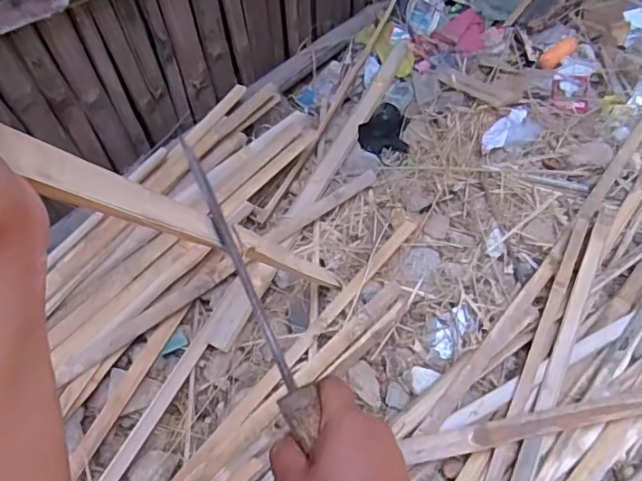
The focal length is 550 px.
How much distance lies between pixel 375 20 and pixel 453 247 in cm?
59.7

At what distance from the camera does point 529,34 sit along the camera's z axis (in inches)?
45.92

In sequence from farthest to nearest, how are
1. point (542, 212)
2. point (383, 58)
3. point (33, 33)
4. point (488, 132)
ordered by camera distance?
point (383, 58) → point (488, 132) → point (542, 212) → point (33, 33)

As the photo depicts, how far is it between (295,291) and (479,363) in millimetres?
285

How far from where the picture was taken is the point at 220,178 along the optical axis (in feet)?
2.796

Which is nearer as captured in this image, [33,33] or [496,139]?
[33,33]

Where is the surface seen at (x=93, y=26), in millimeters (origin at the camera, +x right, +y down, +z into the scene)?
(-311, -292, 747)

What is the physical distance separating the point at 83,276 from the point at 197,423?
0.857 ft

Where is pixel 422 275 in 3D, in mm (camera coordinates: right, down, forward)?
(157, 54, 844)

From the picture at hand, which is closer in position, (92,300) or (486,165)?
(92,300)

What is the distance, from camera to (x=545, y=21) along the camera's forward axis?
46.60 inches

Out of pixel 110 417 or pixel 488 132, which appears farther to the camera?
pixel 488 132

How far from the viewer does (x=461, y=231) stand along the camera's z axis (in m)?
0.884

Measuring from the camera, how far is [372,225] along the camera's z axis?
2.913 ft

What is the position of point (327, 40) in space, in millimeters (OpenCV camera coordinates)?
(14, -418, 1142)

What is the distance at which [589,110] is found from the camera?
3.469ft

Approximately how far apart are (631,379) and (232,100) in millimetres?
736

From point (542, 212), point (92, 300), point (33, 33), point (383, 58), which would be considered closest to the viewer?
point (33, 33)

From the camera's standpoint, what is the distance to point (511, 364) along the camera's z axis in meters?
0.755

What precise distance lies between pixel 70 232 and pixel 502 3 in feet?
3.389

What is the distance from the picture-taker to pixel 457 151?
0.988 meters

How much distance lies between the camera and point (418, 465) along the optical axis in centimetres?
69.2

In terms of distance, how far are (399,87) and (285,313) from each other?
53.5 centimetres
